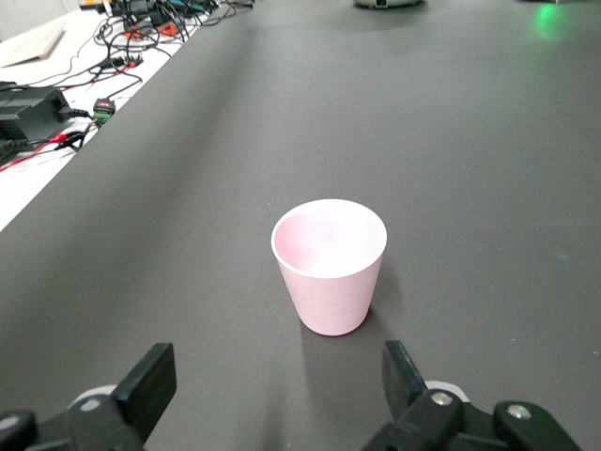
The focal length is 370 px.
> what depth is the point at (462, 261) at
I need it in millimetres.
Close to 320 mm.
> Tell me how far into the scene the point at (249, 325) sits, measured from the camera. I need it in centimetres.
The depth is 29.1 cm.
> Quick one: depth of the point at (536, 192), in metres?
Maybe 0.381 m.
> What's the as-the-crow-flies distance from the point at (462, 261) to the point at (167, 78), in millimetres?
roughly 716 mm
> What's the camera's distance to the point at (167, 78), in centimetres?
About 77.2 cm from the camera.
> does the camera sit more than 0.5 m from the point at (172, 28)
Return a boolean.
True
